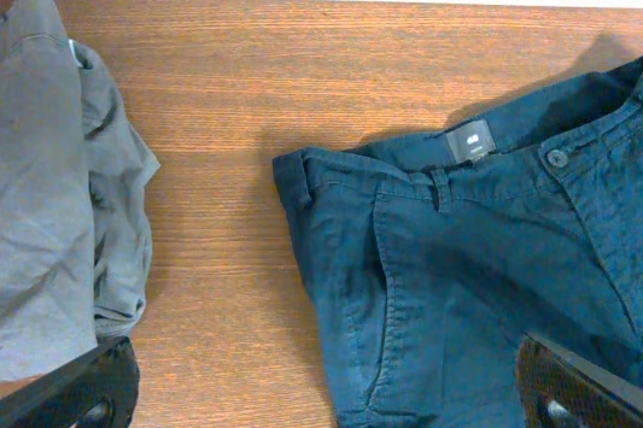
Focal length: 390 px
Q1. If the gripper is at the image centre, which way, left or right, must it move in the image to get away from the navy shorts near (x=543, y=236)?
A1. Left.

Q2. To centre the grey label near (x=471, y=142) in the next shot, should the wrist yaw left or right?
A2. Right.

